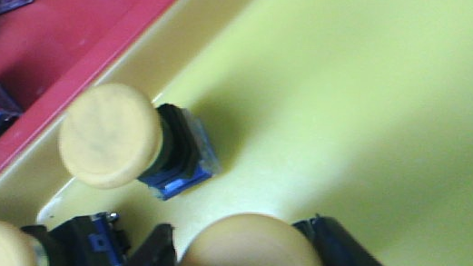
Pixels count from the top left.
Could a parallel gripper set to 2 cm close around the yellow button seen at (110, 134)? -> No.
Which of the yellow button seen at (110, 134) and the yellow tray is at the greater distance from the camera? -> The yellow tray.
